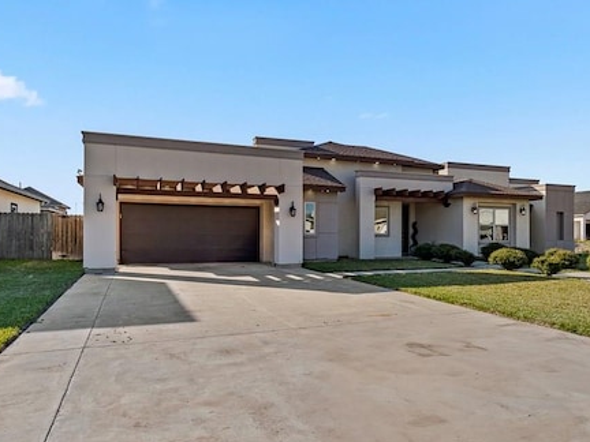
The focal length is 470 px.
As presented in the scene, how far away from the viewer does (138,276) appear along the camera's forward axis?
529 inches

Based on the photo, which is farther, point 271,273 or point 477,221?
point 477,221

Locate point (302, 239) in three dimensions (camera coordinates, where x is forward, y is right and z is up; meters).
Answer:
(16.54, 0.30, -0.65)

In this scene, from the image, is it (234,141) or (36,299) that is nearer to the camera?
(36,299)

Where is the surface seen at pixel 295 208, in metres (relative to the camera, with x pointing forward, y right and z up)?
(16.22, 0.05, 0.46)

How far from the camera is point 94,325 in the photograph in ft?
23.4

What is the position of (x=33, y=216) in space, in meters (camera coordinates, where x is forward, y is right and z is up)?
(19.13, -10.18, 0.20)

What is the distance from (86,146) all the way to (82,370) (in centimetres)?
1043

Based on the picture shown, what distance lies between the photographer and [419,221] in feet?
70.8

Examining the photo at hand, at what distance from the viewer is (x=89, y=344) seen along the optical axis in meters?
6.05

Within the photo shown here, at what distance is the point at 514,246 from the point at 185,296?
15647 mm

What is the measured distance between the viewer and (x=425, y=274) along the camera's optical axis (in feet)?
43.8

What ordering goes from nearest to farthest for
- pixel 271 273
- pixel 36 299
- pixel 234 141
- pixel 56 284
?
pixel 36 299 → pixel 56 284 → pixel 271 273 → pixel 234 141

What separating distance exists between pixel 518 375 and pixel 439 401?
1203 mm

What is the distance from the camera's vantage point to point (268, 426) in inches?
140

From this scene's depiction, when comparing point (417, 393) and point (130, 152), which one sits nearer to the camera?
point (417, 393)

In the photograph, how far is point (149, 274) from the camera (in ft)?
45.3

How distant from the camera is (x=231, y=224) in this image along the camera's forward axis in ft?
59.8

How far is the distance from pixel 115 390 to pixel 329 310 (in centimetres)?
443

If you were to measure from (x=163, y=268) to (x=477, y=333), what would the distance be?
1178 cm

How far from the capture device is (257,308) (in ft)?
27.5

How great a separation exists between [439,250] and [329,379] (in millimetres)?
14119

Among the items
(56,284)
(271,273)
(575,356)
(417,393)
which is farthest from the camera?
(271,273)
